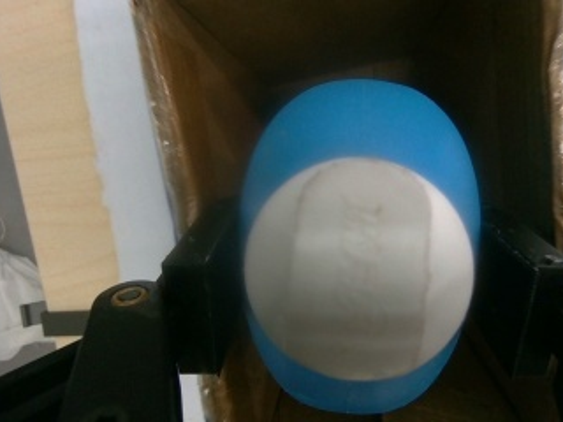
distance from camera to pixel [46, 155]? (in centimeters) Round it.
31
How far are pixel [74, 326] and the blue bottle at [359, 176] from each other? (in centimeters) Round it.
32
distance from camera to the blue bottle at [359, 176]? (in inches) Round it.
3
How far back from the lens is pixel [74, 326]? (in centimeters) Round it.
32
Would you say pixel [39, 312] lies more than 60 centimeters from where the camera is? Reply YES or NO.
NO
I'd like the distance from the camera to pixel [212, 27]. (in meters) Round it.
0.13
